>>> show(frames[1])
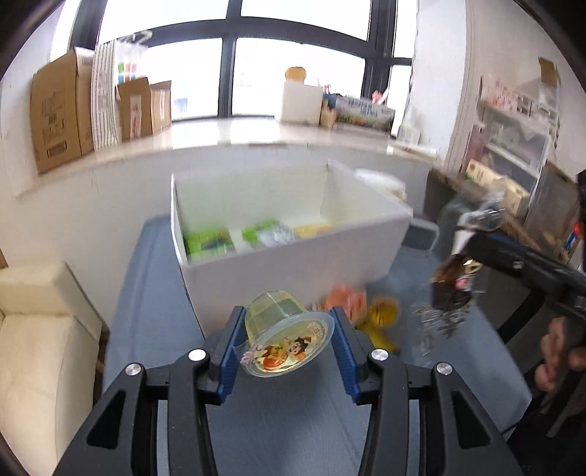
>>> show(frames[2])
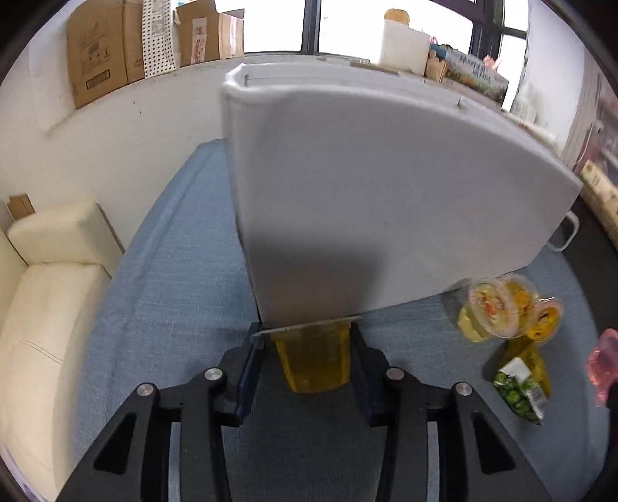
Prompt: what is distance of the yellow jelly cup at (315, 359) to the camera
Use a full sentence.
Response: Along the camera's viewing axis, the yellow jelly cup at (315, 359) is 3.9 in out.

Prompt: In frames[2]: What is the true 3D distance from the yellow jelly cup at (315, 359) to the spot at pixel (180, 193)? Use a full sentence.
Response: As the crow flies, the yellow jelly cup at (315, 359) to the spot at pixel (180, 193) is 8.4 in.

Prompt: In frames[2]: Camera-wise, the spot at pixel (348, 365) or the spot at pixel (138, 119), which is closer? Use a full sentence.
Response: Looking at the spot at pixel (348, 365) and the spot at pixel (138, 119), what sits nearer the lens is the spot at pixel (348, 365).

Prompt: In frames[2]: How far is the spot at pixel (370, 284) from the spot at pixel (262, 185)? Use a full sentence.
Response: Going straight from the spot at pixel (370, 284) to the spot at pixel (262, 185) covers 3.0 in.

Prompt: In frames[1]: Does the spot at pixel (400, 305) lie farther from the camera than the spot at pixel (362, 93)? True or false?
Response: false

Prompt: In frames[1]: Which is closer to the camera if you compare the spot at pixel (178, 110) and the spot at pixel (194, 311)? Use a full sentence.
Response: Depth-wise, of the spot at pixel (178, 110) and the spot at pixel (194, 311), the nearer is the spot at pixel (194, 311).

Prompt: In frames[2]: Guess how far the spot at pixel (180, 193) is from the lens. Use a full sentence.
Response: The distance from the camera to the spot at pixel (180, 193) is 8.5 in.

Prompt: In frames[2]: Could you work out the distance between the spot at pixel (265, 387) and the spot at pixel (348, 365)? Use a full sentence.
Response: The distance separating the spot at pixel (265, 387) and the spot at pixel (348, 365) is roughly 1.8 in.

